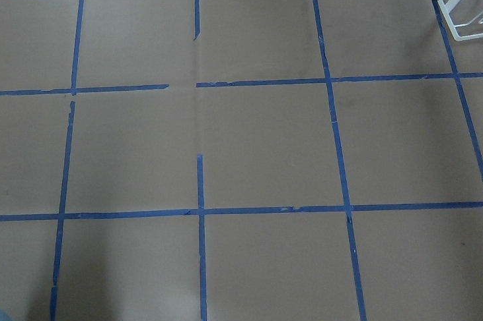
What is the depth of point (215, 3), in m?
0.95
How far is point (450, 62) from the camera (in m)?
0.87
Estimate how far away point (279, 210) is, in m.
0.78
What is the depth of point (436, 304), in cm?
71.2
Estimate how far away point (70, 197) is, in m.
0.81
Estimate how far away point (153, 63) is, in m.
0.91
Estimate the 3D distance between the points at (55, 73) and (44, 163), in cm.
18.1
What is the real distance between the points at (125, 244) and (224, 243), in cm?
16.5
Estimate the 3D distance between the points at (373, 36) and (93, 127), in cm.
56.9
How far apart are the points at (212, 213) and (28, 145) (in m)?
0.36
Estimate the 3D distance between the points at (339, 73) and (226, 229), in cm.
36.3
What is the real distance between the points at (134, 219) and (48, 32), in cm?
42.6
